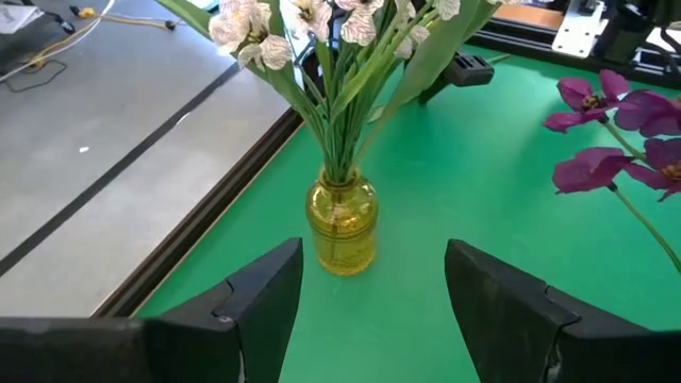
If I'm looking through this camera, how far away is the spot at (x=81, y=273)?
Answer:
approx. 146.6 cm
I want to know how far the spot at (x=530, y=310) is from the camera.
Answer:
approx. 6.1 cm
is the spot at (x=230, y=296) closer than 20 cm to the camera
True or false?
Answer:
true
depth from camera for the spot at (x=499, y=185)
Answer:
approx. 42.0 cm
i need the depth for the spot at (x=108, y=265)
Answer:
approx. 148.0 cm
what is distance of the spot at (x=384, y=362) to the camera
Answer:
approx. 31.0 cm
